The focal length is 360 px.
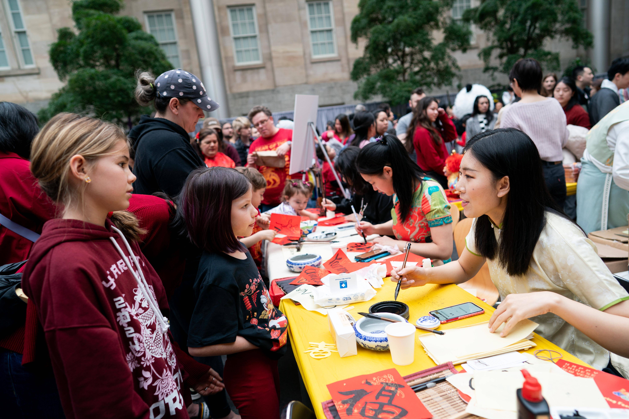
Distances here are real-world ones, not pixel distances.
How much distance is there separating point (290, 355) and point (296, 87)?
43.0 ft

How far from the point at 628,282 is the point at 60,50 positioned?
13284 mm

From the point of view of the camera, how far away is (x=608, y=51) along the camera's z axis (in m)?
14.8

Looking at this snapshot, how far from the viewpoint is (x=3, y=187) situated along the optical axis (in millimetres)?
1516

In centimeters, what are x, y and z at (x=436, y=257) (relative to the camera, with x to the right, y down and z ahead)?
(79, 31, 232)

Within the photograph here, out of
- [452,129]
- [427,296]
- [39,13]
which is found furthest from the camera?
[39,13]

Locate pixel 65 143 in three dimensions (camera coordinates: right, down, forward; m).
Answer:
(-0.72, -0.19, 1.04)

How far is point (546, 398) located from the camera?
95cm

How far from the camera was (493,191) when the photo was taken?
56.9 inches

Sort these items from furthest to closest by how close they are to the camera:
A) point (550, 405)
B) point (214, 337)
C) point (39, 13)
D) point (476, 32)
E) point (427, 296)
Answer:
point (476, 32), point (39, 13), point (427, 296), point (214, 337), point (550, 405)

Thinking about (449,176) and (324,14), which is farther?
(324,14)

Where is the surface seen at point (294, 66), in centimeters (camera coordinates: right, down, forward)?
(-81, -572, 1441)

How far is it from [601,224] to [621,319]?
2109 mm

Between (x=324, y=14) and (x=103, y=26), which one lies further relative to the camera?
(x=324, y=14)

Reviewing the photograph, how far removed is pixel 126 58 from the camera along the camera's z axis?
1005 cm

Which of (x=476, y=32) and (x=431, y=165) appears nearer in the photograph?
(x=431, y=165)

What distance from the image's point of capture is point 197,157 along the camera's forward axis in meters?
2.18

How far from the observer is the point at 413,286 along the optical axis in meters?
1.73

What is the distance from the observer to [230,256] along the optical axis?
1563mm

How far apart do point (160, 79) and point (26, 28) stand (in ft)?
51.0

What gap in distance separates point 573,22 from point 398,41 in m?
6.31

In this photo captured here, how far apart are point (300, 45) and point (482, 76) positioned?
7929 mm

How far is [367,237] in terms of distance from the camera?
2.78m
